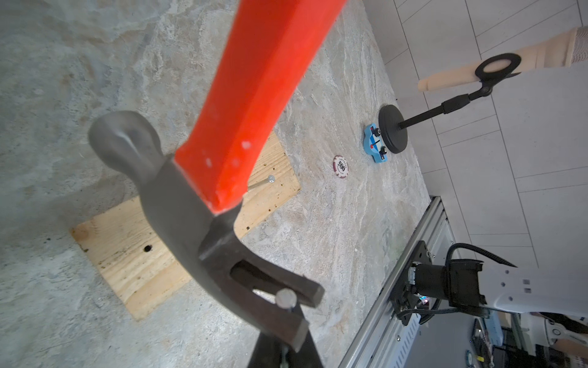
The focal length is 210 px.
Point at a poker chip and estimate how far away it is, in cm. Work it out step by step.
Position in the image: (340, 166)
Opposite edges: (338, 155), (342, 178)
Size in pixels = √((342 - 338)² + (178 - 155)²) = 23 px
Real size ≈ 4.0 cm
Depth = focal length × real size / size in pixels = 210 × 4.0 / 23 = 36.5 cm
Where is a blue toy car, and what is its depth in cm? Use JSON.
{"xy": [375, 144], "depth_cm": 42.5}
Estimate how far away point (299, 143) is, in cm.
32.2
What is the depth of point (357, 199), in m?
0.391
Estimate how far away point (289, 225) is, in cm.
28.9
